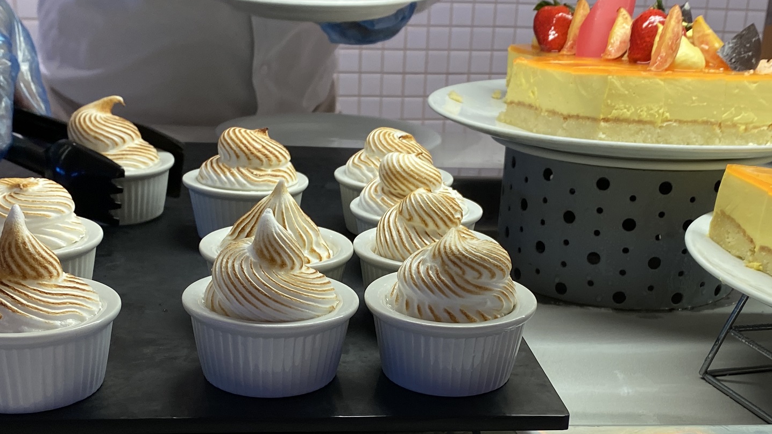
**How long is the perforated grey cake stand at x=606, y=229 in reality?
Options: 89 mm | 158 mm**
158 mm

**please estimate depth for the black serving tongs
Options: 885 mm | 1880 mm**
885 mm

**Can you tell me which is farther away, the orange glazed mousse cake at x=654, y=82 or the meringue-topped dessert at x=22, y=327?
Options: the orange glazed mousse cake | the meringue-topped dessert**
the orange glazed mousse cake

